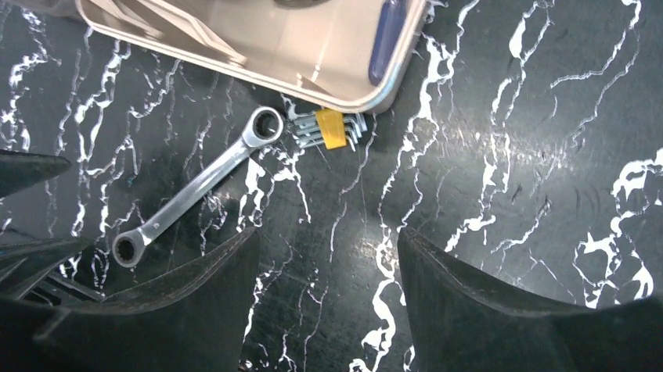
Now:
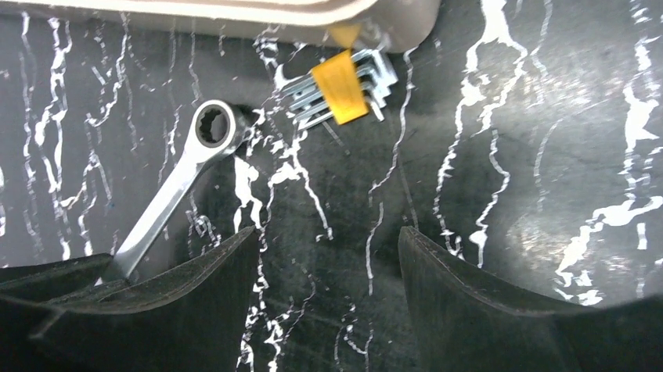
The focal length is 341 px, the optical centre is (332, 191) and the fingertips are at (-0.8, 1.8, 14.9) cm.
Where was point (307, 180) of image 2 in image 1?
[299, 181]
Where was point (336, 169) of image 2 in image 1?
[320, 177]
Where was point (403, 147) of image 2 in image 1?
[364, 169]
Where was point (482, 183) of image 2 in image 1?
[407, 197]
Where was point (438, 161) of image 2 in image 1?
[384, 181]
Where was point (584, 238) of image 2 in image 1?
[457, 236]
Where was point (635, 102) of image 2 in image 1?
[488, 165]
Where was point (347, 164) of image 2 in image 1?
[328, 175]
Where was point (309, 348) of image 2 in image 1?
[281, 299]
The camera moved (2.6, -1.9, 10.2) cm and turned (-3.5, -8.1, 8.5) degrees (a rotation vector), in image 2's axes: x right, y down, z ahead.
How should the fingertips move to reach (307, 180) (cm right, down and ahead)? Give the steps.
Match in image 1: (299, 181)
Lens distortion: small
With the camera's turn undone = (299, 181) rotated by (3.5, 8.1, -8.5) degrees = (344, 162)
Shift in x = 344 − 307 = 37 px
Pixels from centre = 344 − 332 = 12 px
Depth = (focal length × move right − pixels from centre × move ahead) ÷ shift = (341 × 2.6 − 12 × 10.2) ÷ 37 = (886.6 − 122.4) ÷ 37 = 764.2 ÷ 37 = 20.7 cm
Right of the camera = (x − centre x) × depth ÷ focal length = (307 − 332) × 20.7 ÷ 341 = -1.5 cm
Down from the camera = (y − centre y) × depth ÷ focal length = (180 − 191) × 20.7 ÷ 341 = -0.7 cm
Offset = (right, down, depth) − fingertips = (-1.5, -0.7, 20.7) − (-0.8, 1.8, 14.9) = (-0.7, -2.5, 5.8) cm
Between the fingers? no
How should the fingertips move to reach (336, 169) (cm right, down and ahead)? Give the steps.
Match in image 1: (320, 177)
Lens distortion: small
With the camera's turn undone = (320, 177) rotated by (3.5, 8.1, -8.5) degrees = (365, 154)
Shift in x = 365 − 336 = 29 px
Pixels from centre = 365 − 332 = 33 px
Depth = (focal length × move right − pixels from centre × move ahead) ÷ shift = (341 × 2.6 − 33 × 10.2) ÷ 29 = (886.6 − 336.6) ÷ 29 = 550 ÷ 29 = 19.0 cm
Right of the camera = (x − centre x) × depth ÷ focal length = (336 − 332) × 19.0 ÷ 341 = 0.2 cm
Down from the camera = (y − centre y) × depth ÷ focal length = (169 − 191) × 19.0 ÷ 341 = -1.2 cm
Offset = (right, down, depth) − fingertips = (0.2, -1.2, 19.0) − (-0.8, 1.8, 14.9) = (1.0, -3.0, 4.1) cm
Between the fingers? no
